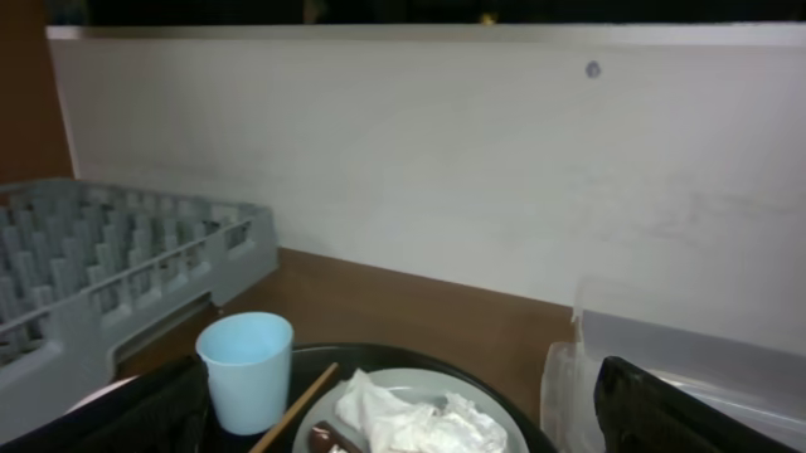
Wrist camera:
What is the fingertip distance to the wooden chopstick at (275, 432)? Answer: 0.313 m
Looking at this wrist-camera photo, should the end effector go up or down to be pointed right at the plate at (418, 385)? Answer: down
From the jaws, how far left or right is the blue cup at (244, 341)? Answer: 0.144 m to the left
Does reaching the plate at (418, 385) mean moving the hand left or right? Answer: right
What's the remaining forward stroke to the blue cup at (244, 341)? Answer: 0.225 m
